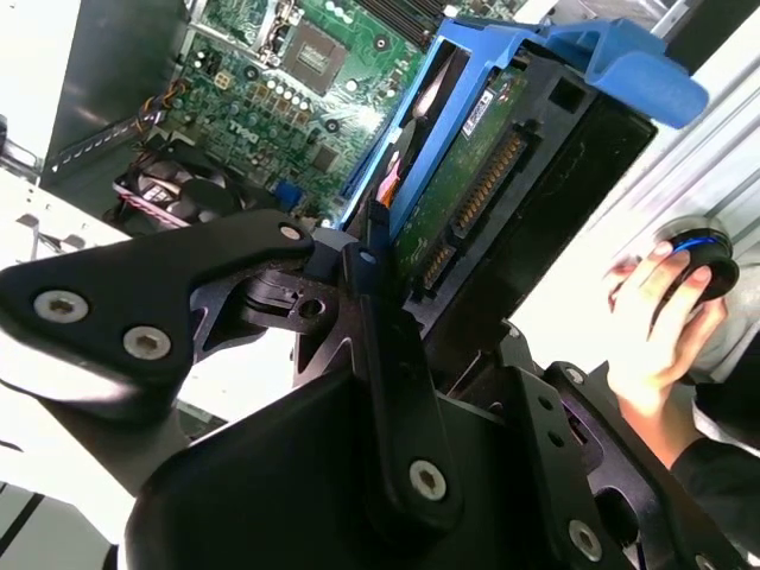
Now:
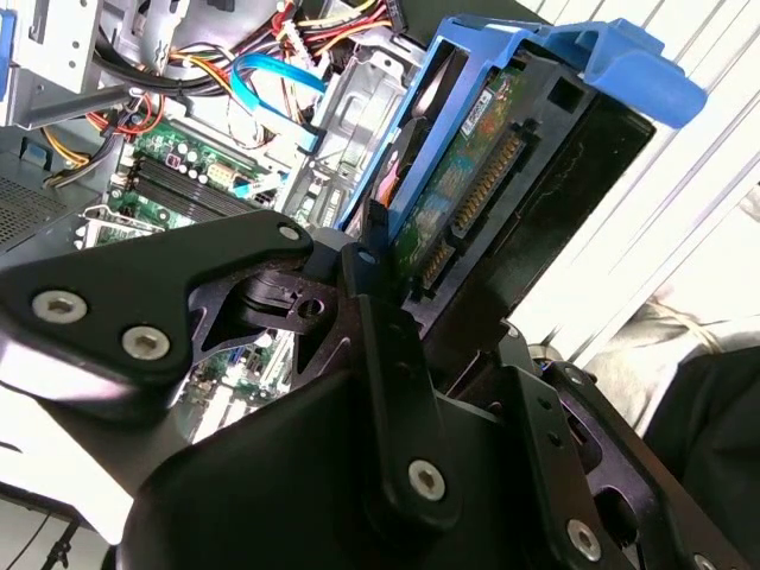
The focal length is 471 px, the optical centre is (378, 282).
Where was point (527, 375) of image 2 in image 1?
on the gripper
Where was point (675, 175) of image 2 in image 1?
out of view
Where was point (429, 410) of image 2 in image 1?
on the gripper
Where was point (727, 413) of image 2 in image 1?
out of view
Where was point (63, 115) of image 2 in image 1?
out of view
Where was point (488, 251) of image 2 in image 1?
moved
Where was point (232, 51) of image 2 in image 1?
out of view
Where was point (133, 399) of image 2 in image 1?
on the gripper
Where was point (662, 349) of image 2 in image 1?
out of view
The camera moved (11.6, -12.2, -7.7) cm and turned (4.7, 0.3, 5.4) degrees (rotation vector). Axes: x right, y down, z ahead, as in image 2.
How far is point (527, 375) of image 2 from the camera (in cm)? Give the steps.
Match in image 1: it moves with the camera, so can't triangulate
Depth ≈ 10.5 cm
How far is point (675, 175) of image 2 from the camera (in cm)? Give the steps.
Match in image 1: out of view, so can't triangulate
Depth ≈ 41.5 cm
